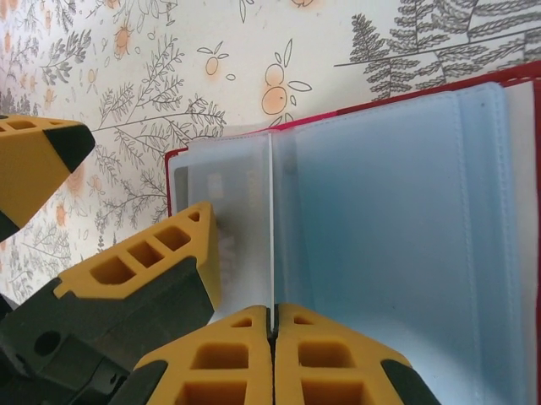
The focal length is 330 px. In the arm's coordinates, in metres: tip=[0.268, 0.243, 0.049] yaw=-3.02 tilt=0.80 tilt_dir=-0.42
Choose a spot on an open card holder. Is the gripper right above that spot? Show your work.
Open card holder: pixel (406, 236)
Going straight down, the gripper lands at: (329, 294)
Gap right in the picture: about 0.025 m
Gap up in the picture: about 0.024 m
Picture right, in the arm's axes = (cos(yaw), sin(yaw)) = (cos(-3.02), sin(-3.02)) = (-0.993, -0.121)
Picture up, in the arm's axes = (-sin(yaw), cos(yaw)) = (0.121, -0.993)
Move = gap right * picture right + gap up * picture up = 0.025 * (-0.993, -0.121) + 0.024 * (0.121, -0.993) = (-0.022, -0.027) m
Goal = tip + move = (0.268, 0.243) + (-0.022, -0.027) = (0.246, 0.216) m
Distance to move = sqrt((-0.022)^2 + (-0.027)^2) = 0.035 m
Lined up (within 0.02 m)? 0.035 >= 0.02, so no
